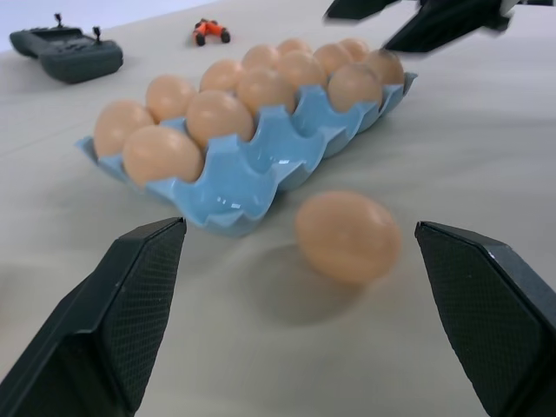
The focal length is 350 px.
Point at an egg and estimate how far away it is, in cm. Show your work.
Position in the image: (348, 236)
Edge pixels: (296, 237), (400, 237)
Size in pixels = 400 − 296 = 104 px
True size ≈ 4.6 cm
Distance = focal length × true size / size in pixels = 350 × 4.6 / 104 = 15.5 cm
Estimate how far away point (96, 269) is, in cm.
6.6
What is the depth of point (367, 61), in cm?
29.1
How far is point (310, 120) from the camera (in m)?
0.26
